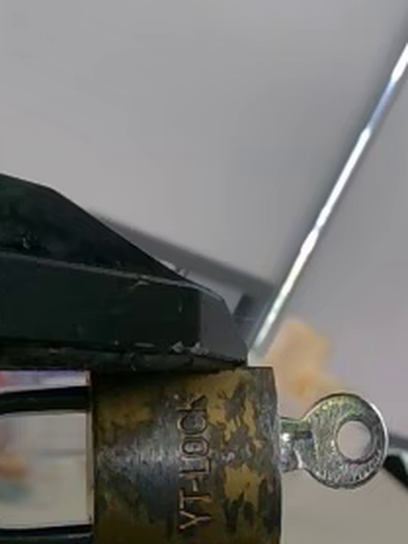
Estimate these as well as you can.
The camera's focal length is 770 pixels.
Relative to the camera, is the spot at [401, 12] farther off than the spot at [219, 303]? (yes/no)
Yes
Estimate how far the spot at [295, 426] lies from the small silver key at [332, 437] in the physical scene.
Around 6 millimeters
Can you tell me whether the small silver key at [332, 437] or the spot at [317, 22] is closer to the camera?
The small silver key at [332, 437]
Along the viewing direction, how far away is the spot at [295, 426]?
Around 103 millimeters
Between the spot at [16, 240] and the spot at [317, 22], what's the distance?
Around 910 millimeters
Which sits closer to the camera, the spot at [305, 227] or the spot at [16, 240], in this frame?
The spot at [16, 240]
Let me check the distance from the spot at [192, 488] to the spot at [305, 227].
Around 927 millimeters
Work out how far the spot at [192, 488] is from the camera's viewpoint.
Around 89 millimeters
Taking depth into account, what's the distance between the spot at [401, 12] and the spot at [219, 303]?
Around 957 millimeters
